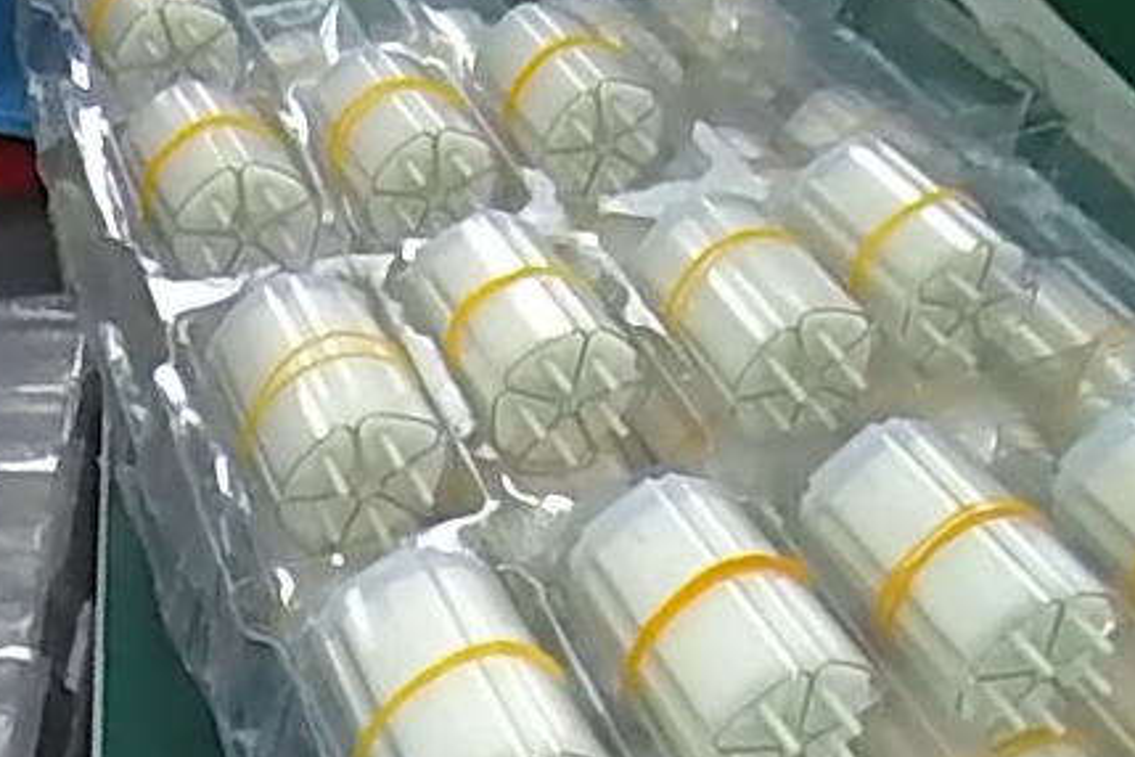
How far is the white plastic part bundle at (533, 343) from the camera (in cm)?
35.8
